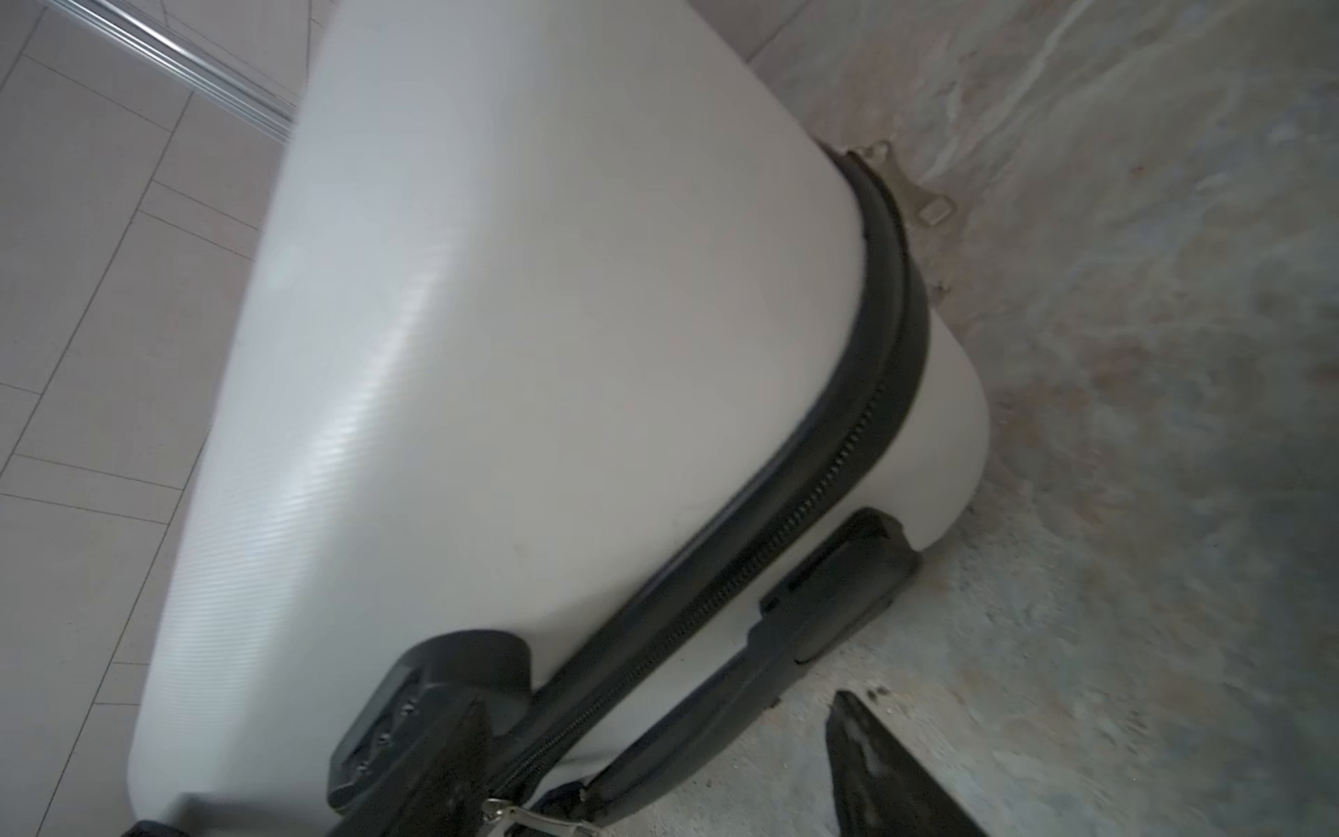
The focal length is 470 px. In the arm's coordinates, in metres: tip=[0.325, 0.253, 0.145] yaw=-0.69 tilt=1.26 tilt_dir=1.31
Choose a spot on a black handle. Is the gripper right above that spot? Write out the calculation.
Black handle: pixel (818, 602)
Where the gripper would land: (935, 743)
Error right in the picture ≈ 0.011 m (as if seen from straight overhead; perspective puts the point's pixel left of the landing spot)
Error up in the picture ≈ 0.030 m
Picture right, in the arm's axes = (cos(yaw), sin(yaw)) = (cos(-0.69), sin(-0.69)) = (0.771, -0.637)
Picture up, in the arm's axes = (-sin(yaw), cos(yaw)) = (0.637, 0.771)
Move = error right × picture right + error up × picture up = 0.011 × (0.771, -0.637) + 0.030 × (0.637, 0.771) = (0.028, 0.016) m
Goal = tip + move = (0.325, 0.253) + (0.028, 0.016) = (0.353, 0.269) m
Length of the move = √(0.028² + 0.016²) = 0.032 m
Lined up (within 0.02 m)? 0.032 ≥ 0.02, so no
